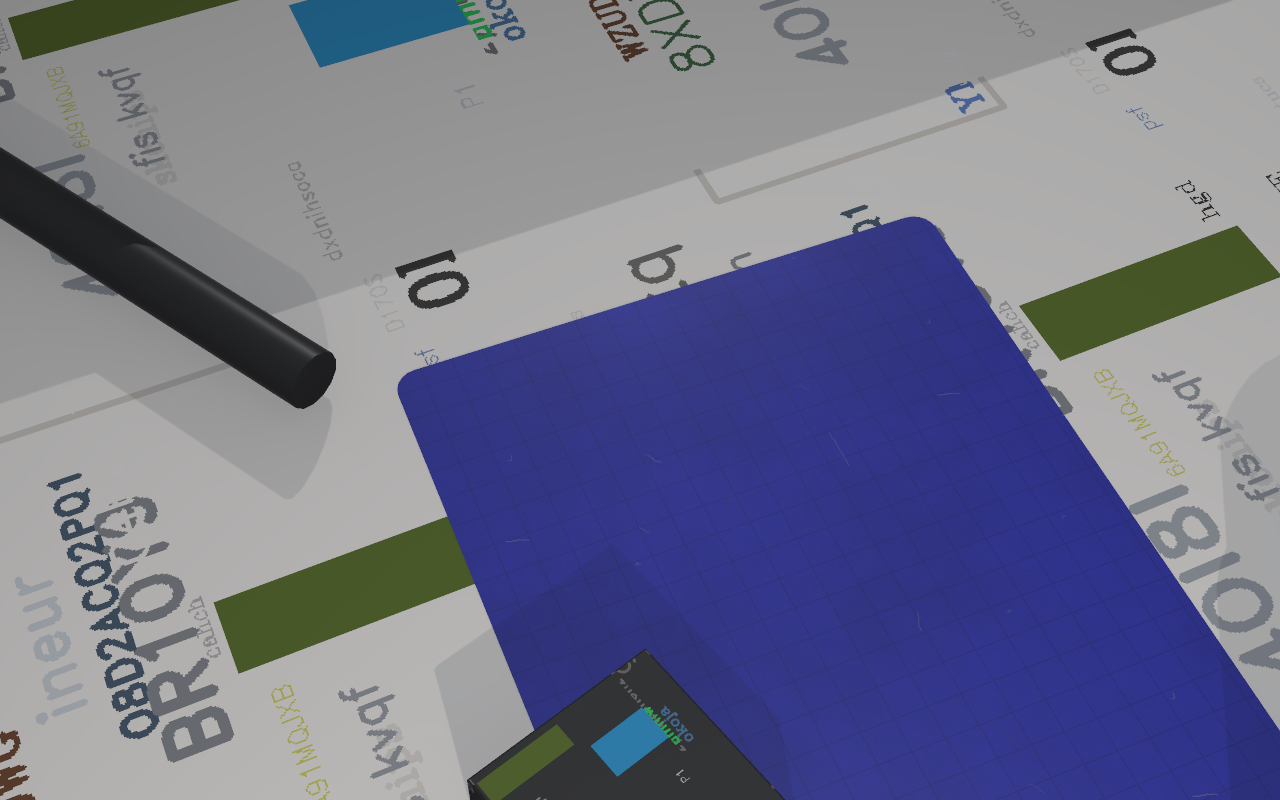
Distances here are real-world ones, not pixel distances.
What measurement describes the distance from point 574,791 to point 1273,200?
407mm

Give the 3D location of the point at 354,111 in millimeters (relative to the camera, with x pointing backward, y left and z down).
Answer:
(-752, 126, -128)

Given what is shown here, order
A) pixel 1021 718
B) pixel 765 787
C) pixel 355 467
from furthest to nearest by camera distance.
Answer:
pixel 355 467
pixel 1021 718
pixel 765 787

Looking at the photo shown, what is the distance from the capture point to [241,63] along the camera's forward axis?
770mm

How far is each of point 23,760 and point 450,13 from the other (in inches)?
15.41

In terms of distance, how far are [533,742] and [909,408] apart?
0.209 metres

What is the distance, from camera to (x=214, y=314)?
2.140 feet

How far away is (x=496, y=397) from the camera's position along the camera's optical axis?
66.1 cm

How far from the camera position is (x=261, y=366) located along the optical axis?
64.3cm

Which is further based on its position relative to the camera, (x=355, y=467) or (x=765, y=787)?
(x=355, y=467)

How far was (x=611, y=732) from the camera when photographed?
54.9 cm

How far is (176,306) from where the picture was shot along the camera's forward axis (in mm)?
658

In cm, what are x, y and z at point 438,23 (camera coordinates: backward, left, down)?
(-78.7, 9.3, -17.4)

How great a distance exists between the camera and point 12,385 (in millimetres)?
662

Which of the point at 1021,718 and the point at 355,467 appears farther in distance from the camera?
the point at 355,467

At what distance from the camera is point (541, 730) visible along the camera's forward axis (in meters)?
0.549

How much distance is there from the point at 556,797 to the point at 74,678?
180 mm

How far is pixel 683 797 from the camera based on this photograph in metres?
0.536

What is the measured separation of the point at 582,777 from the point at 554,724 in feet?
0.067

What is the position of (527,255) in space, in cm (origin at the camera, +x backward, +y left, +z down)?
(-70.4, 4.7, -6.0)

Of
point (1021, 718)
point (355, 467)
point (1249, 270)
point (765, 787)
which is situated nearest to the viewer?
point (765, 787)

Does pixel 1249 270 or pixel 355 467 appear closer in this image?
pixel 355 467

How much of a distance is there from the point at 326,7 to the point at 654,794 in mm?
427
